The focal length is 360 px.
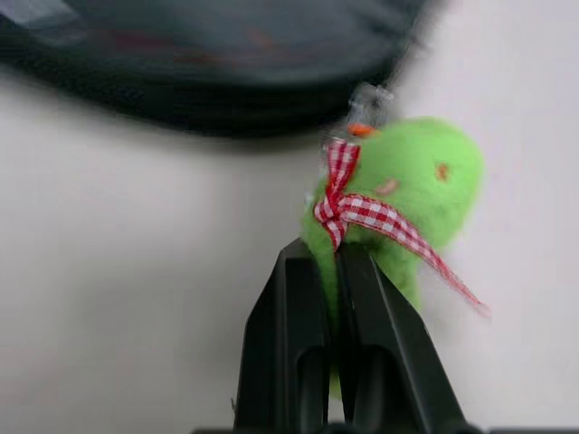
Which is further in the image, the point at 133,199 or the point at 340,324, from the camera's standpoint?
the point at 133,199

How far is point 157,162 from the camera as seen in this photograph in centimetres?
11.1

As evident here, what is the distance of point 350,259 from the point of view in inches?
2.92

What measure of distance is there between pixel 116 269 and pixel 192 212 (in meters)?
0.03

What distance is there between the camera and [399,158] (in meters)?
0.10

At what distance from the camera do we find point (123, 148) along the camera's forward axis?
10.8 centimetres

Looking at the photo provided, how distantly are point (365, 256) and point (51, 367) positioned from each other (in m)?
0.09

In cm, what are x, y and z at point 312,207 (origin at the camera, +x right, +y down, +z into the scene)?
(0.7, -0.3, 8.9)

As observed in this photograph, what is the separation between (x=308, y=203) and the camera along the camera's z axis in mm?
93

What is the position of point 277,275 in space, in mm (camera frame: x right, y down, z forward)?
(-2, 12, 72)

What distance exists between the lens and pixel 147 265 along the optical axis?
107 millimetres

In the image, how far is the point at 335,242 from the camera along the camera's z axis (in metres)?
0.08

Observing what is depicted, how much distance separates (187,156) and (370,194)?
6.0 cm

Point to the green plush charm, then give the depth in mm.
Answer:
(398,195), 91 mm

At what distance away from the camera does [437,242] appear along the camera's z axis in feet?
0.32

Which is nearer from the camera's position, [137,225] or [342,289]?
[342,289]

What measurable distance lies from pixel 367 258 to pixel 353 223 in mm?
11
